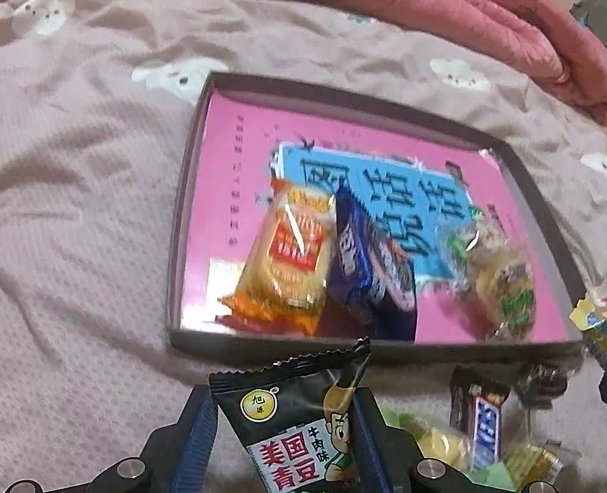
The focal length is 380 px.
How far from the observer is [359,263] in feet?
0.57

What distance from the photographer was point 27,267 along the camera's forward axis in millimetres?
164

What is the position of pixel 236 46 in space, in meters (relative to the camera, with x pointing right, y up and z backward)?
(-0.066, 0.212, -0.354)

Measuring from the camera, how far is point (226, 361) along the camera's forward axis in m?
0.17

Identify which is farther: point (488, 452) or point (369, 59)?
point (369, 59)

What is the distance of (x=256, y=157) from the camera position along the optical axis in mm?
270

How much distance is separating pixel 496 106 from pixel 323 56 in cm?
24.5

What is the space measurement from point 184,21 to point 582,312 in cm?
44.6

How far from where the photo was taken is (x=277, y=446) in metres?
0.10

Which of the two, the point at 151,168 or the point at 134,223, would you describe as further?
the point at 151,168

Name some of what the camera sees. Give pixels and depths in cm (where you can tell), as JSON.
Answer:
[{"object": "green-wrapped yellow sweet", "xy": [434, 440], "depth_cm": 15.5}, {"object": "black green-pea packet", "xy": [299, 442], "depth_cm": 10.5}, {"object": "blue cookie pack", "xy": [367, 264], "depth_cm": 17.2}, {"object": "orange cracker pack", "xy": [289, 259], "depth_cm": 19.1}, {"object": "mauve bedspread", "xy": [17, 246], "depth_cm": 17.5}, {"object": "clear-wrapped pastry", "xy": [502, 278]}]

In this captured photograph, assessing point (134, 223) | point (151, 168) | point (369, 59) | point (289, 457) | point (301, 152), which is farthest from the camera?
point (369, 59)

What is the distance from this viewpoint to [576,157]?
0.46 meters

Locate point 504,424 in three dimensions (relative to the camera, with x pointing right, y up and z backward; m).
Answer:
(0.127, -0.105, -0.192)

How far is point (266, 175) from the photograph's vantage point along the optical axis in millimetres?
262

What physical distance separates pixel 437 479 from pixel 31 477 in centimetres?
16.5

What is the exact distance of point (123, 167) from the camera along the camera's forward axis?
229 mm

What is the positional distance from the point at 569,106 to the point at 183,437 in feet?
4.14
